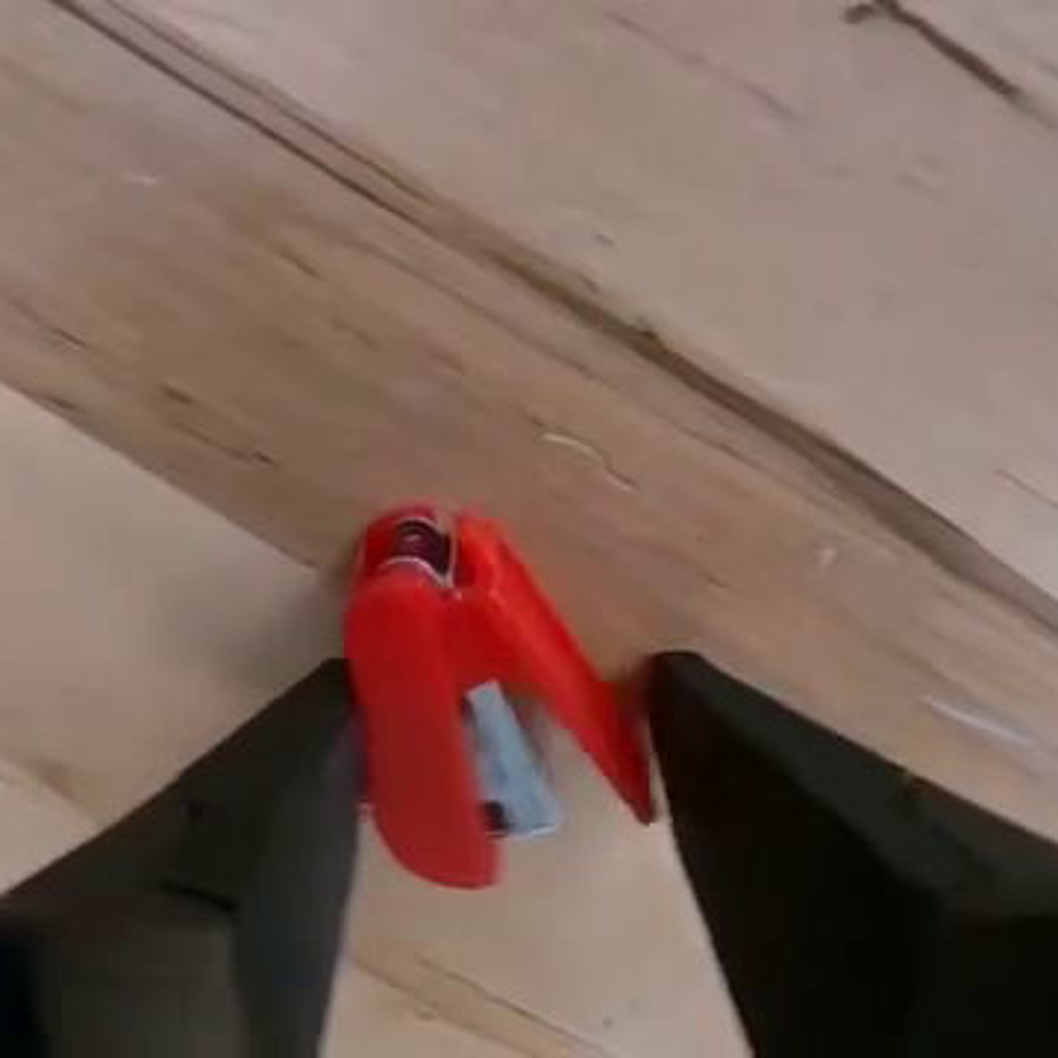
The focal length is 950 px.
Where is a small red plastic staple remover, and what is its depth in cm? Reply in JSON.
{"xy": [456, 642], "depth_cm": 8.7}
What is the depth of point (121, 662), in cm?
10.2
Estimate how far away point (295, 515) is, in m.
0.092
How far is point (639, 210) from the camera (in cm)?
7.6
